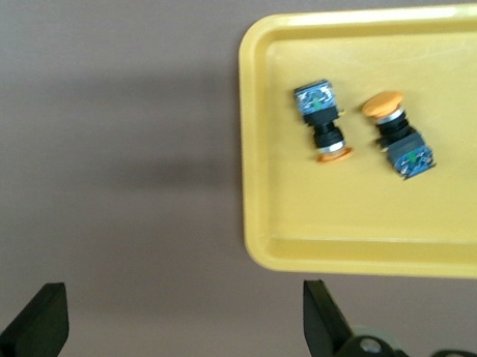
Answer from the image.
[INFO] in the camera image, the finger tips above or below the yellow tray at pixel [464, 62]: below
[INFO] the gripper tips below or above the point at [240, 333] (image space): above
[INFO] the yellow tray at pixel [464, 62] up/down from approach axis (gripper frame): 11.0 cm up
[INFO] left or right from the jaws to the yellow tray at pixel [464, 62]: right
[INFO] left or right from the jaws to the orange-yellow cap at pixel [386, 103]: right
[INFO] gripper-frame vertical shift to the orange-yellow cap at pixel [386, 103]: 7.1 cm up
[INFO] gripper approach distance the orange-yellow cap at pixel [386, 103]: 20.8 cm
